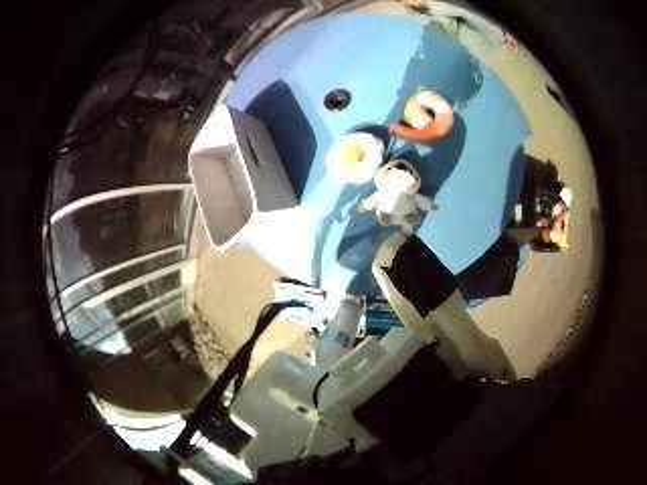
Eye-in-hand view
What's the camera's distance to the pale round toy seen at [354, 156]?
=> ~0.279 metres
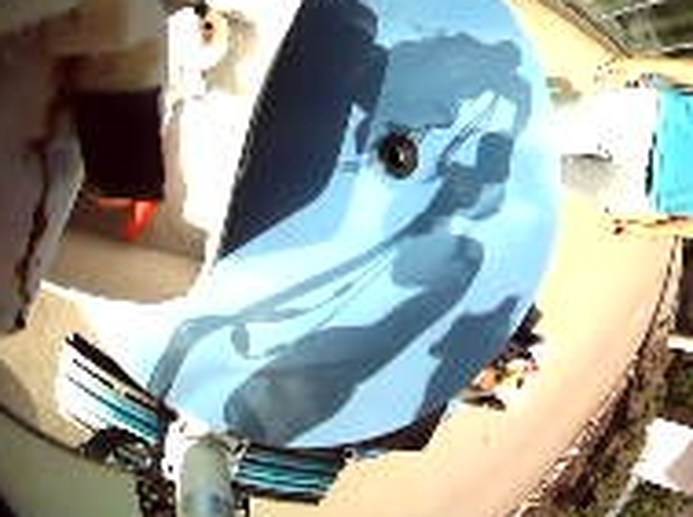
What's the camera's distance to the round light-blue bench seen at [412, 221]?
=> ~0.452 metres
